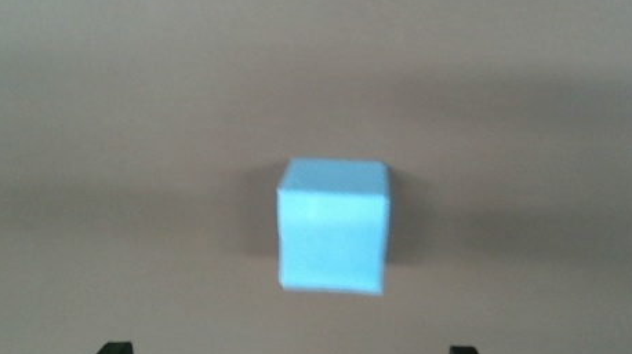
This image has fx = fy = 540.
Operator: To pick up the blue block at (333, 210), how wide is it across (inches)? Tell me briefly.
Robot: In reality, the blue block at (333, 210) is 2.4 inches wide.
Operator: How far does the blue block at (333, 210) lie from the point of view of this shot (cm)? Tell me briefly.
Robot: The range from the camera to the blue block at (333, 210) is 30.1 centimeters.
